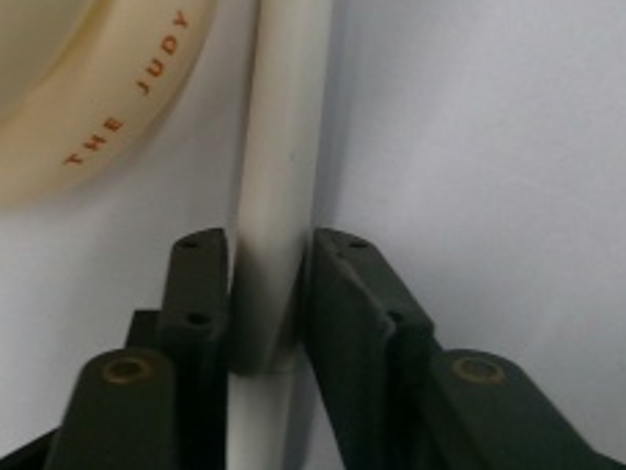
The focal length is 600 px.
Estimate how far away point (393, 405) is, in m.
0.07
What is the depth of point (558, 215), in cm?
9.8
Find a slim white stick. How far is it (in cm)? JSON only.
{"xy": [281, 193], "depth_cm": 9.5}
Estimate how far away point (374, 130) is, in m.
0.11
